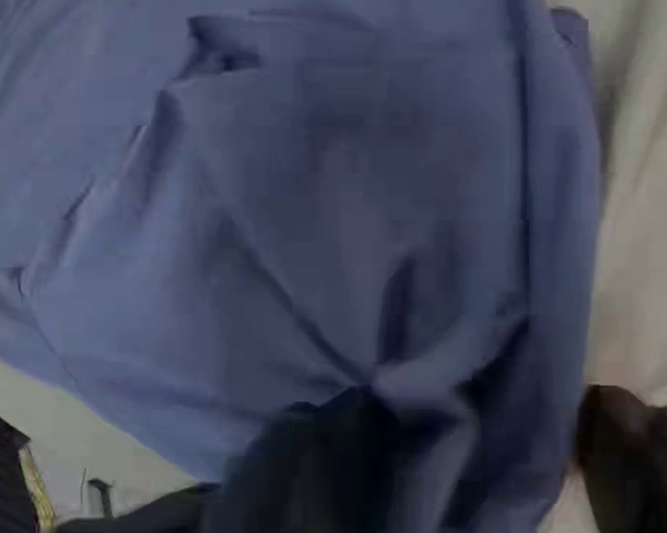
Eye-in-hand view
If you measured straight from the spot at pixel column 640, row 286 to the spot at pixel column 637, row 380 with a ruler, what would you get? Reply in plain English.
=> Looks like 0.9 in.
how far away is the spot at pixel column 594, row 290 from the camera in this shot
Reply in plain English.
=> The depth is 3.4 in.
Looking from the camera, how much further away is the spot at pixel column 325, row 21 than the spot at pixel column 484, row 95? Reply in plain English.
=> About 1.0 in.
Which is further into the scene, the spot at pixel column 397, row 60 or the spot at pixel column 637, row 380? Reply in plain English.
=> It would be the spot at pixel column 397, row 60.
What's the depth to the spot at pixel column 662, row 117? Reply in plain English.
=> 3.0 in, roughly.
